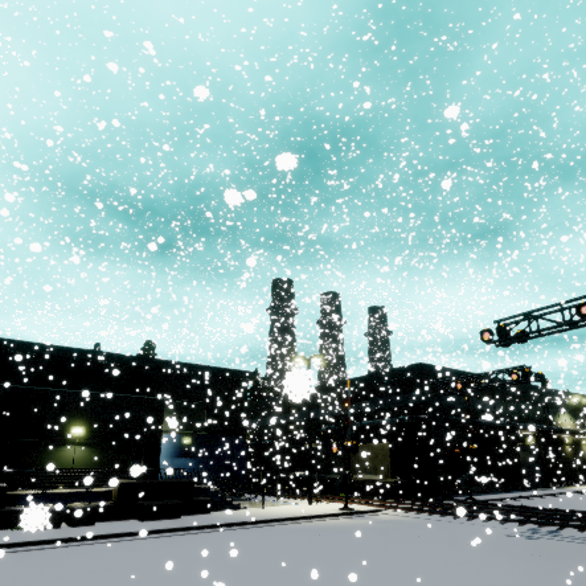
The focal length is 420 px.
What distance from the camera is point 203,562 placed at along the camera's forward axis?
39.2 ft

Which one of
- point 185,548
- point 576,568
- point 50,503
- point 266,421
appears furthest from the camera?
point 266,421

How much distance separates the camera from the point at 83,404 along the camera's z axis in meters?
22.6

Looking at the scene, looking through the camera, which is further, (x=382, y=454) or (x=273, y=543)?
(x=382, y=454)

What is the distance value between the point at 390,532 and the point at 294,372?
62.2 feet

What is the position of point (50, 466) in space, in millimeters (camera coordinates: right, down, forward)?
(-4123, 3019, 6941)

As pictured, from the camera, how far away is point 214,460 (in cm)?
3382

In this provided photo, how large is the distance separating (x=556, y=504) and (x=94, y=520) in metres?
29.7

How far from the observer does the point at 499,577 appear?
10.1 metres

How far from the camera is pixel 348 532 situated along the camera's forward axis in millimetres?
17133

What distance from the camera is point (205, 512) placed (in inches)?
851

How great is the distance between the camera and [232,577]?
10.3m

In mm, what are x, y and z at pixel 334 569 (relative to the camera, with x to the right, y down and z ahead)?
(1158, 7896, 11031)

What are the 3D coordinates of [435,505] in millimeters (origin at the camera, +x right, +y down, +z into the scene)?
(8542, 12929, 23729)

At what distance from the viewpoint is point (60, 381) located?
29375 millimetres

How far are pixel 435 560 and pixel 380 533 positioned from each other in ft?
17.2

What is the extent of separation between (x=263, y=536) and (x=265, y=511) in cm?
702

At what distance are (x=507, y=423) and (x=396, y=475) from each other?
15226mm

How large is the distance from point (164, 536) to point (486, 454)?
1252 inches

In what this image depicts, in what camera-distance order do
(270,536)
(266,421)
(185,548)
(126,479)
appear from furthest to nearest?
(266,421)
(126,479)
(270,536)
(185,548)

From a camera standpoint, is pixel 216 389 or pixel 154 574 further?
pixel 216 389

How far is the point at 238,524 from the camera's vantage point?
733 inches

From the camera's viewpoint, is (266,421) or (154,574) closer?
(154,574)
